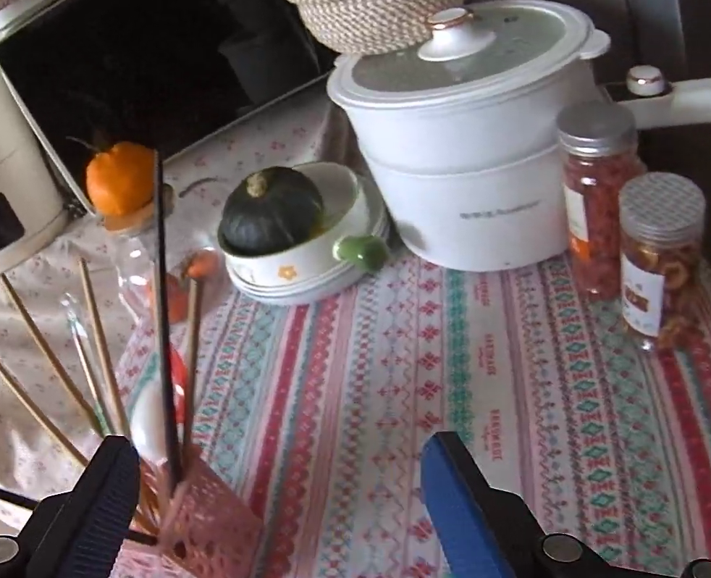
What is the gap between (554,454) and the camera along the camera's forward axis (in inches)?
12.96

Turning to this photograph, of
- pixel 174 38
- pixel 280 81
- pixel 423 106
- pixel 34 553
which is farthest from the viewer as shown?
pixel 280 81

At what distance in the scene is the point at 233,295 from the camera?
57.4 centimetres

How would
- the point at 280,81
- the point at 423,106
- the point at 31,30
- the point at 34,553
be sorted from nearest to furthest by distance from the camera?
the point at 34,553
the point at 423,106
the point at 31,30
the point at 280,81

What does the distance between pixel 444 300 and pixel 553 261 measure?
0.352 ft

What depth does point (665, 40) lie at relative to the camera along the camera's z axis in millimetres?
466

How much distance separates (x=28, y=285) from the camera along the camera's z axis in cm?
65.5

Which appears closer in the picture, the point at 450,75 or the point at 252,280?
the point at 450,75

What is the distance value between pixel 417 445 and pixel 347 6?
36.1 centimetres

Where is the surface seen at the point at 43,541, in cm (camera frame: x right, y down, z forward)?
(-5.0, 4.2, 6.9)

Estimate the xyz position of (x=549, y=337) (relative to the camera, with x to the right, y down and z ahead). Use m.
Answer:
(0.154, 0.038, 0.401)

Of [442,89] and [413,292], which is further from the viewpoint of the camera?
[413,292]

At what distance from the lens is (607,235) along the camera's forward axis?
36.3cm

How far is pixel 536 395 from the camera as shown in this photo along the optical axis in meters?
0.368

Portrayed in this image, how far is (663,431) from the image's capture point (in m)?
0.308

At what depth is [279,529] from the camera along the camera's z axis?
1.152ft

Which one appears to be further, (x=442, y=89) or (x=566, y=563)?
(x=442, y=89)

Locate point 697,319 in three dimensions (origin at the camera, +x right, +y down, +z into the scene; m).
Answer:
(0.273, 0.022, 0.358)

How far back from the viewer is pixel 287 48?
62.4 centimetres

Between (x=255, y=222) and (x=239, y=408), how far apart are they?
0.172m

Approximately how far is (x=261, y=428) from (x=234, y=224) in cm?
19.6

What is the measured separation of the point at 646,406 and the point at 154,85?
601 millimetres

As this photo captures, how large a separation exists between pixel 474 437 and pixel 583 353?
107mm
